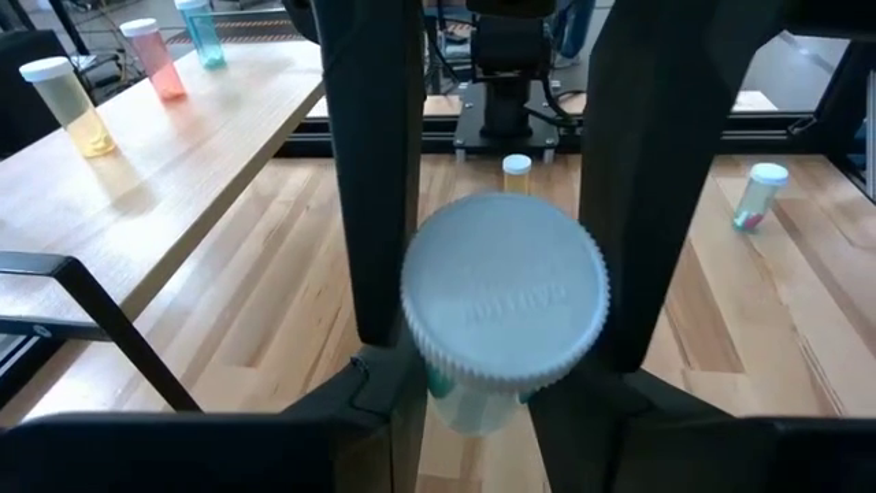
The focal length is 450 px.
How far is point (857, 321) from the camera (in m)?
0.322
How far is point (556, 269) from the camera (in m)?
0.062
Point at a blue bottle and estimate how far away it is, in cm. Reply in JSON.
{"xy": [208, 49], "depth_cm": 43.7}
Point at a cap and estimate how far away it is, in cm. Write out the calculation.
Location: (503, 271)
Edges: (401, 293), (608, 293)
Span in pixels = 608 − 401 = 207 px
Real span ≈ 2.9 cm
Depth = focal length × real span ÷ span in pixels = 450 × 2.9 ÷ 207 = 6.3 cm
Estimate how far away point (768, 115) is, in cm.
51.6
